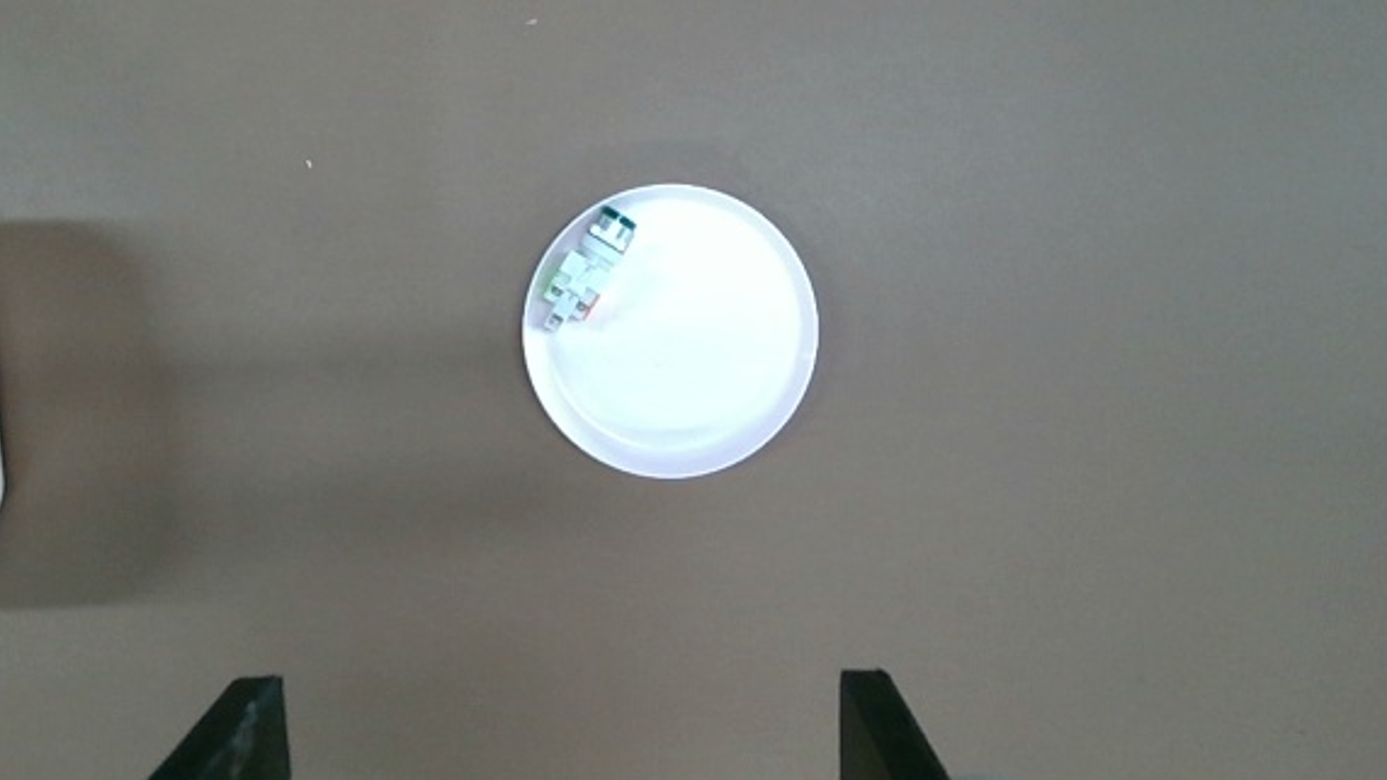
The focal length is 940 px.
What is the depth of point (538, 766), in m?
0.636
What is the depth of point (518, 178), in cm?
59.7
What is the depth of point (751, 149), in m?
0.592
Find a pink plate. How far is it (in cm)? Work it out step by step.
Location: (693, 372)
Edge pixels: (646, 477), (694, 187)
Span in pixels = sqrt((694 - 646)^2 + (477 - 187)^2) = 294 px
Physical span ≈ 18.6 cm
Distance = focal length * physical span / span in pixels = 940 * 18.6 / 294 = 59.5 cm
